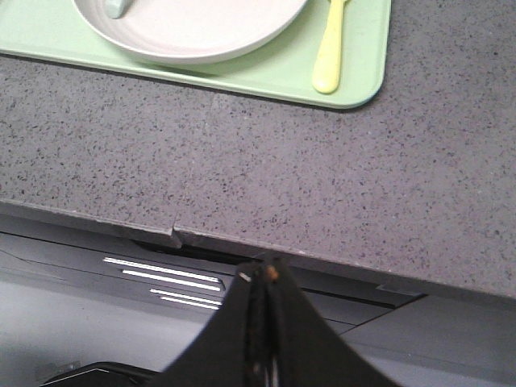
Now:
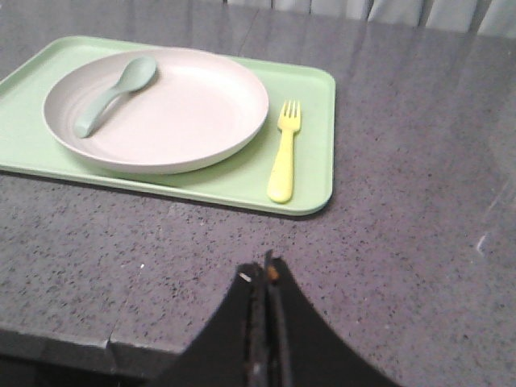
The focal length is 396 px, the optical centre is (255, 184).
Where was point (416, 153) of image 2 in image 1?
[484, 25]
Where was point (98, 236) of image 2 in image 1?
[149, 131]
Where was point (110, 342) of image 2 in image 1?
[174, 230]
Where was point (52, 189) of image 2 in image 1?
[96, 80]
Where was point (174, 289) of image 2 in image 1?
[224, 184]
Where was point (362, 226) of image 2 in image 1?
[411, 118]
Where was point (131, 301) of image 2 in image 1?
[188, 195]
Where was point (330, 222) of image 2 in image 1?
[377, 114]
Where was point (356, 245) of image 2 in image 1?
[402, 139]
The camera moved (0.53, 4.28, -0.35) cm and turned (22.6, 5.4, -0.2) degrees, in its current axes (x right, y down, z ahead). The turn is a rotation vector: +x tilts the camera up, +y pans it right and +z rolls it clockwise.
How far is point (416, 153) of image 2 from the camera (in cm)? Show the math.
Match in image 1: (484, 25)
Lens distortion: small
Without the rotation = (484, 25) rotated by (-22.6, -5.4, 0.2) degrees = (423, 193)
Disparity in y = 193 - 153 = 40 px
Pixels from centre = 193 - 184 = 9 px
Depth = (focal length * move down - pixels from centre * move ahead) / disparity = (396 * 4.28 - 9 * (-0.35)) / 40 = (1694.88 - (-3.15)) / 40 = 1698.03 / 40 = 42.5 cm
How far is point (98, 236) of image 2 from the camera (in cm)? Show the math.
Match in image 1: (149, 131)
Lens distortion: small
Without the rotation = (149, 131) rotated by (-22.6, -5.4, 0.2) degrees = (104, 290)
Disparity in y = 290 - 236 = 54 px
Pixels from centre = 290 - 184 = 106 px
Depth = (focal length * move down - pixels from centre * move ahead) / disparity = (396 * 4.28 - 106 * (-0.35)) / 54 = (1694.88 - (-37.1)) / 54 = 1731.98 / 54 = 32.1 cm
